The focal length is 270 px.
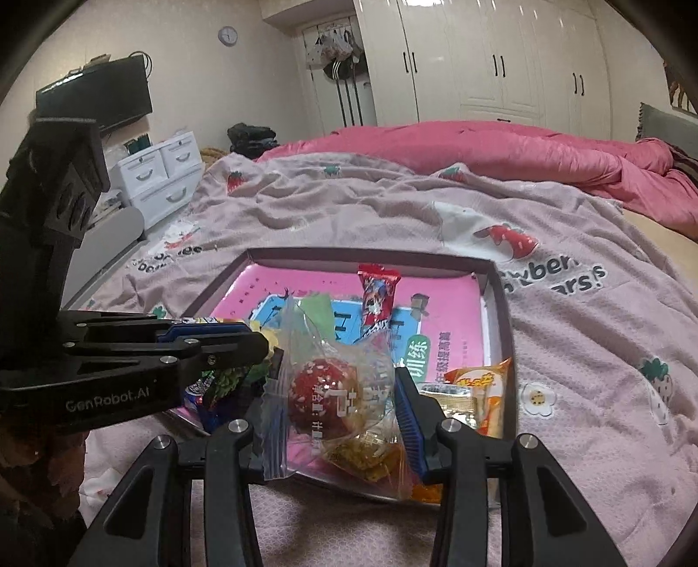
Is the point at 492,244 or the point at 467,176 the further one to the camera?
the point at 467,176

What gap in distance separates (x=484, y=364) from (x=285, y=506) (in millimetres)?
177

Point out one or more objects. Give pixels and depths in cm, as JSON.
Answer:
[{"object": "red sweet", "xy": [332, 384], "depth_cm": 10.0}]

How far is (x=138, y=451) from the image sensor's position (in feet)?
0.52

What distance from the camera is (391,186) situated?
0.47 metres

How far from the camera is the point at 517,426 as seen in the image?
0.393 feet

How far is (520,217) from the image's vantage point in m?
0.32

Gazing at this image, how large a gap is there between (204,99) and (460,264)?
7.545 feet

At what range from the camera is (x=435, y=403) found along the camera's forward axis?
3.60 inches

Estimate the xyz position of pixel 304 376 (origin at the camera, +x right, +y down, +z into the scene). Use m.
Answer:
(-0.017, 0.029, 0.107)

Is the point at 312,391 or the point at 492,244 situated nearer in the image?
the point at 312,391

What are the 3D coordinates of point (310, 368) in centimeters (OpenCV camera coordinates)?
(-1.5, 2.7, 11.0)

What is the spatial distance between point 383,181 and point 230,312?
38.1cm

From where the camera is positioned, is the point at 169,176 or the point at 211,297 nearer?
the point at 211,297

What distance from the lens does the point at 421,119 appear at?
1955 millimetres

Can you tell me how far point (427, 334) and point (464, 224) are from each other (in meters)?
0.18

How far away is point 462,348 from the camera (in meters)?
0.20

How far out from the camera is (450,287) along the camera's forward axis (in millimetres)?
258
